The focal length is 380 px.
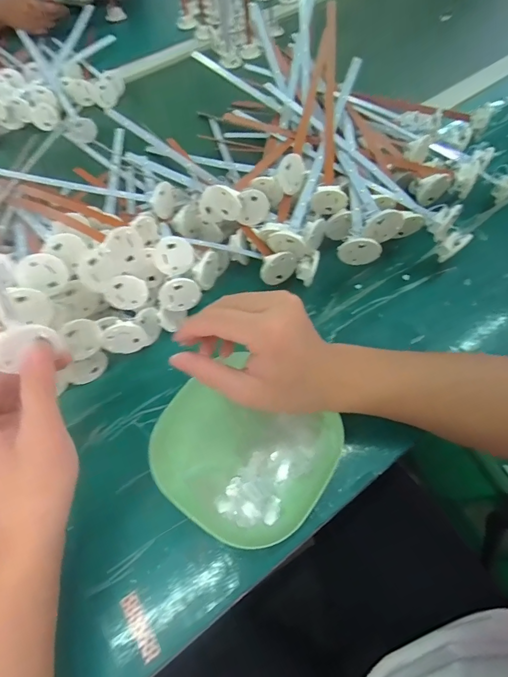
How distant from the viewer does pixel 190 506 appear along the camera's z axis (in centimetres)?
29.1

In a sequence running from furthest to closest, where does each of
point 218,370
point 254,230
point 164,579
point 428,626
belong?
point 428,626 → point 254,230 → point 164,579 → point 218,370

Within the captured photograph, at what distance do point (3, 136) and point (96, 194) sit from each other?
0.31 meters

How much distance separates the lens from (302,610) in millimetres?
562

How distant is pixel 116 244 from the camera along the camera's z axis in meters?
0.32

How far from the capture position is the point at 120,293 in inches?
13.75

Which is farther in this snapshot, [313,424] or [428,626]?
[428,626]

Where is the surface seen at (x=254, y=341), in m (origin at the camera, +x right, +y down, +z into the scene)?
(0.000, 0.002, 0.246)

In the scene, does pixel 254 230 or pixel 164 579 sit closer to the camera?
pixel 164 579

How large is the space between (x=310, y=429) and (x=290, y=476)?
43 millimetres

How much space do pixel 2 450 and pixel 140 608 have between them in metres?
0.17

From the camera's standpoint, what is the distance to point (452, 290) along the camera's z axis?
1.348 ft

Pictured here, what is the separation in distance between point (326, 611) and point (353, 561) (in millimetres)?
81

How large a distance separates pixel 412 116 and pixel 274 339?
43.3 centimetres

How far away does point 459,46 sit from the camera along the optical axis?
0.94 m

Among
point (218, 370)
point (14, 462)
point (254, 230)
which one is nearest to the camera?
point (14, 462)

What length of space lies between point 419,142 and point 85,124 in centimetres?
47.8

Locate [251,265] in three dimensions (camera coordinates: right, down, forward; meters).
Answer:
(-0.003, -0.082, 0.423)

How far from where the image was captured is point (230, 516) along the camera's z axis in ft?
0.97

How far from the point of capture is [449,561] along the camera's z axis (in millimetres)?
524

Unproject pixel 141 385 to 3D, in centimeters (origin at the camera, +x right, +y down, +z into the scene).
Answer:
(-12.1, 5.1, 40.7)

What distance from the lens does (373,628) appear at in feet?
1.77

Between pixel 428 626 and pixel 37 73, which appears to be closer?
pixel 428 626
